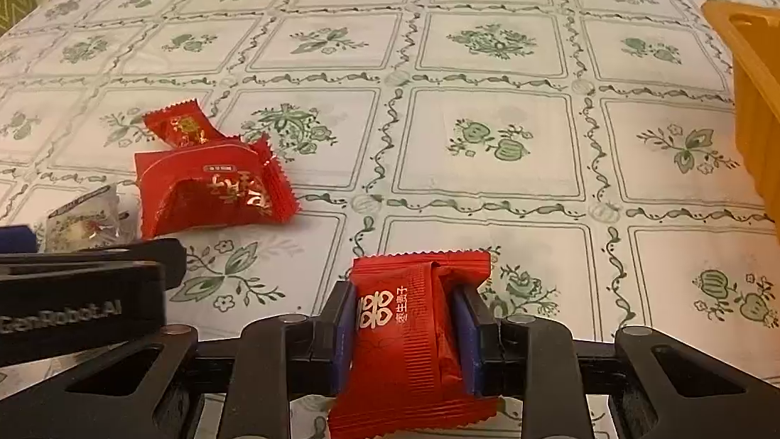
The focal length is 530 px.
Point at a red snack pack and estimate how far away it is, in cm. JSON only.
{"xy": [403, 381], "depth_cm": 11.5}
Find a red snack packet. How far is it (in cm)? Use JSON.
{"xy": [221, 182], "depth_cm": 19.9}
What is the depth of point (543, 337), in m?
0.088
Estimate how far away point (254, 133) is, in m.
0.262
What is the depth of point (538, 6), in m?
0.339
